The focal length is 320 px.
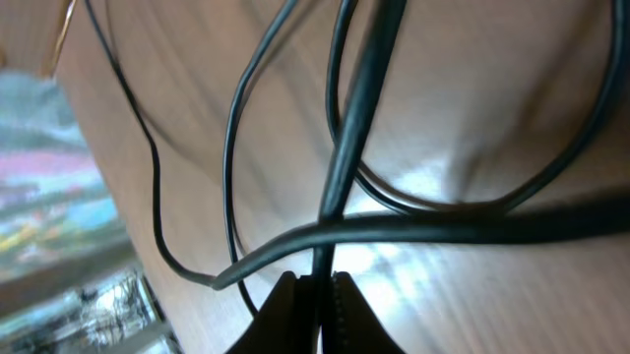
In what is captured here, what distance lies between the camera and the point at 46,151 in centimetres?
51.8

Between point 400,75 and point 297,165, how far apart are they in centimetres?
7.4

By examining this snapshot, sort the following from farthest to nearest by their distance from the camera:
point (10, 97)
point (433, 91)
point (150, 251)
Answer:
1. point (10, 97)
2. point (150, 251)
3. point (433, 91)

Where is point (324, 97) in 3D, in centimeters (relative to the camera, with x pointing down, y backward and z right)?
(-4.0, -16.2, 0.3)

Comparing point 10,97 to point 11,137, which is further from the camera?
point 11,137

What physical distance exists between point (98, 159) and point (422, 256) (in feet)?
1.08

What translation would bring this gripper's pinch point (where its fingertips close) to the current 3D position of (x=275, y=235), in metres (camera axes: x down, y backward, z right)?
(0.003, -0.108, -0.026)

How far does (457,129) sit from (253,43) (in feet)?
0.40

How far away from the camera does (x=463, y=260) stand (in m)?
0.14

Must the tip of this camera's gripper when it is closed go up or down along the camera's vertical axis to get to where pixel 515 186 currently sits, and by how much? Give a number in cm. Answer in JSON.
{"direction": "up", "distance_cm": 3.0}

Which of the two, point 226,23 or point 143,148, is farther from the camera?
point 143,148

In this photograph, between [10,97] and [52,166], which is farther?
[52,166]

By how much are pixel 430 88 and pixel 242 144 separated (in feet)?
0.39

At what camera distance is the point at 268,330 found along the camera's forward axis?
0.06m

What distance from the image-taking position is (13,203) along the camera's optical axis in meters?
0.60

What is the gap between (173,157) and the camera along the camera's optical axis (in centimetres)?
24.8

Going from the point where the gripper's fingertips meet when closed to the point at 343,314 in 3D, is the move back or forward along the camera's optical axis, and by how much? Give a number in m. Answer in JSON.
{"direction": "back", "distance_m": 0.025}

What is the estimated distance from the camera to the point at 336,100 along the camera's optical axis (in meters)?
0.16

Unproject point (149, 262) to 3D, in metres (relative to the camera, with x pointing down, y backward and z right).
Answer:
(0.082, -0.308, -0.163)

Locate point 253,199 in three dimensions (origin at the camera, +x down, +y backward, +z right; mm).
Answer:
(14, -207, -41)

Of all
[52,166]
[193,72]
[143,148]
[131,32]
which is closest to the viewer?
[193,72]

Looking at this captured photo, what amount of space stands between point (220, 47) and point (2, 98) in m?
0.37

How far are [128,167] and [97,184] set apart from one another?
0.51m

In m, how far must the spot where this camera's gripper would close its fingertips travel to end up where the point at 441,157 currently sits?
0.08

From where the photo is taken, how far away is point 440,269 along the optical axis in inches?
5.78

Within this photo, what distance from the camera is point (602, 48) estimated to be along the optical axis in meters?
0.10

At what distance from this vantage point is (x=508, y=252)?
0.425 feet
